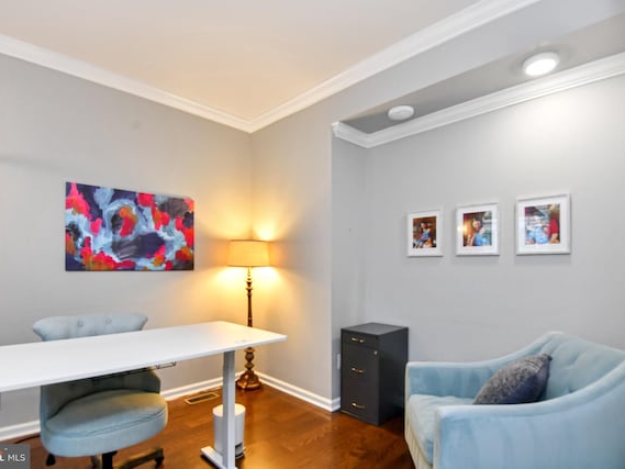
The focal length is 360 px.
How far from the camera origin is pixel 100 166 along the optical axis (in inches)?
113

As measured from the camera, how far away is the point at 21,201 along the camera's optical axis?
97.8 inches

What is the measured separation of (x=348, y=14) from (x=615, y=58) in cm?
157

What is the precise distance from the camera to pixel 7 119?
2.45 meters

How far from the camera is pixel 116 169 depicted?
296cm

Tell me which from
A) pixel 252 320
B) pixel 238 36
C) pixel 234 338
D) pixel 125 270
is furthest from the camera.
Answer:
pixel 252 320

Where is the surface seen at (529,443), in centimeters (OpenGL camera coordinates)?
(81, -78, -136)

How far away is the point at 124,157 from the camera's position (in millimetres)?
3000

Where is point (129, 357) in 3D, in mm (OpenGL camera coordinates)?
(-823, -552, -1603)

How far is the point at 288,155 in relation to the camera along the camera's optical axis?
3520mm

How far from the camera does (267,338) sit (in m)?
2.07

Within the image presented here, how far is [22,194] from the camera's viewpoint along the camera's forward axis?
2.49 metres

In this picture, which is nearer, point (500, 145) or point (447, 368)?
point (447, 368)

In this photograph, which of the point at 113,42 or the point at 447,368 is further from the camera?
the point at 113,42

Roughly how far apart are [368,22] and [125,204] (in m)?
2.30

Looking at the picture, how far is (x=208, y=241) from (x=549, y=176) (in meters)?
2.83

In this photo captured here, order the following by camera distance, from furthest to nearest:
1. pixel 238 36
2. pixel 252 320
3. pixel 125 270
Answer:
pixel 252 320
pixel 125 270
pixel 238 36

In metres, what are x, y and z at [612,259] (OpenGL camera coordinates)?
(1.73, -0.15, -2.12)

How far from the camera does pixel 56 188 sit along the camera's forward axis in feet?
8.66

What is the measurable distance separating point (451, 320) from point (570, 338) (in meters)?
0.97

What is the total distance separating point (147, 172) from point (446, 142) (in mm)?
2528

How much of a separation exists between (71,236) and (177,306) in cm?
104

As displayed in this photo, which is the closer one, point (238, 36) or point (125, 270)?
point (238, 36)
